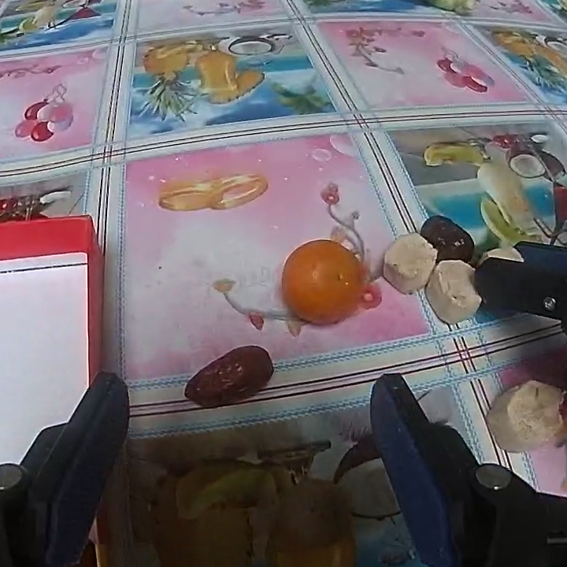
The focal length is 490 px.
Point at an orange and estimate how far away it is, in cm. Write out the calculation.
Location: (323, 277)
Opposite edges: (308, 322), (336, 242)
Apparent size = √((336 - 308)² + (322 - 242)²) = 85 px
Actual size ≈ 3.2 cm
Depth = focal length × actual size / apparent size = 490 × 3.2 / 85 = 18.4 cm
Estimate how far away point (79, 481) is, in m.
0.080
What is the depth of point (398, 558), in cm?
13.3
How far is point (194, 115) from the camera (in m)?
0.281
